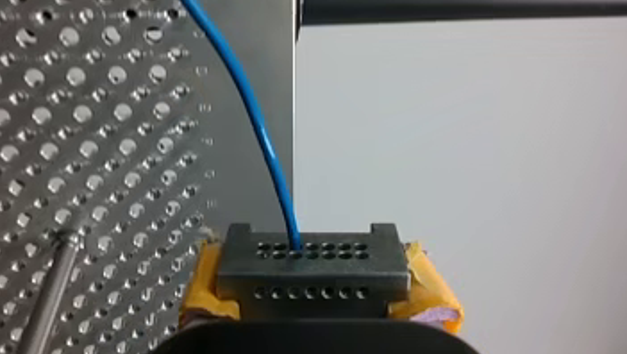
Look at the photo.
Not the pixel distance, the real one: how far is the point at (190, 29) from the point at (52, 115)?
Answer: I get 8.5 cm.
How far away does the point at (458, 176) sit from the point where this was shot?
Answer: Somewhere near 112.9 cm.
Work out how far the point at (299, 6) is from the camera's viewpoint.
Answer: The depth is 29.5 cm.
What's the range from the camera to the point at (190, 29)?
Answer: I'd estimate 27.5 cm.
